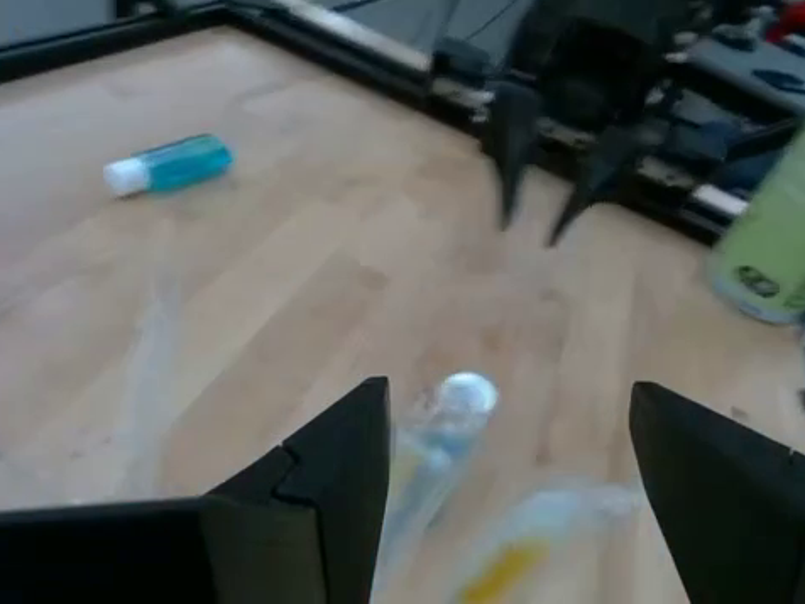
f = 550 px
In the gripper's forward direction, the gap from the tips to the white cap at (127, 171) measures two hundred eighty-nine millimetres.
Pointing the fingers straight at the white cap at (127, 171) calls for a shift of two hundred fifty-one millimetres left and thirteen millimetres up.
